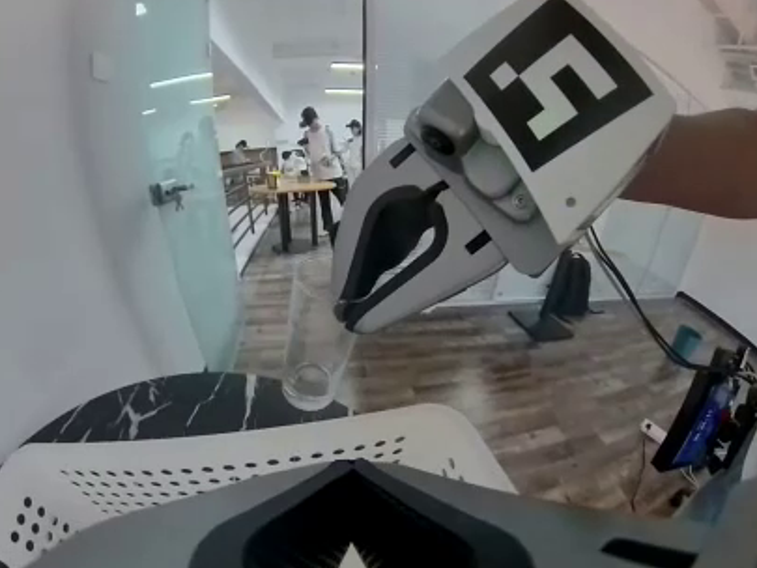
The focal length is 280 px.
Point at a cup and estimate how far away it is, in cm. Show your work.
Pixel: (320, 344)
Edges: (289, 331), (354, 338)
Apparent size = sqrt((354 - 289)^2 + (338 - 331)^2) = 65 px
Actual size ≈ 4.6 cm
Distance from the camera = focal length * actual size / apparent size = 280 * 4.6 / 65 = 19.8 cm
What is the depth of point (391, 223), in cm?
16.5
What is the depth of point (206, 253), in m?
1.263
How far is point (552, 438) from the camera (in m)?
1.114
